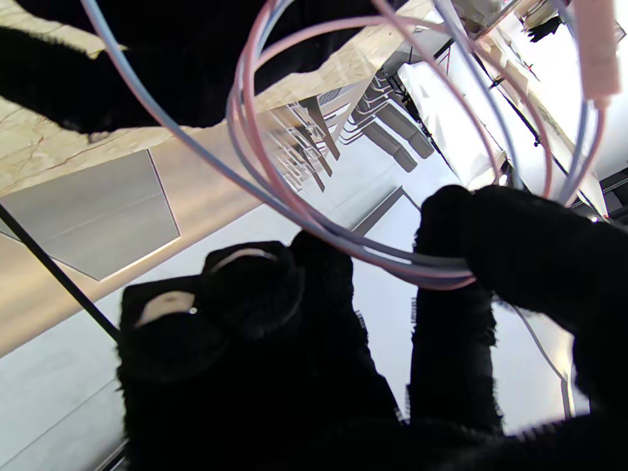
Operator: What's the depth of the point at [44, 261] in this frame?
Robot: 19.8 cm
Operator: Need the farther of the point at [311, 187] and the point at [100, 193] from the camera.
Robot: The point at [311, 187]
Operator: From where the camera sits, does the point at [103, 436] lie nearer than the point at [95, 93]? (Y/N)
Robot: N
Operator: Give the depth of the point at [106, 348] relative to the camera.
Robot: 44.2 cm
Operator: What is the depth value of the point at [383, 333]?
Robot: 75.2 cm
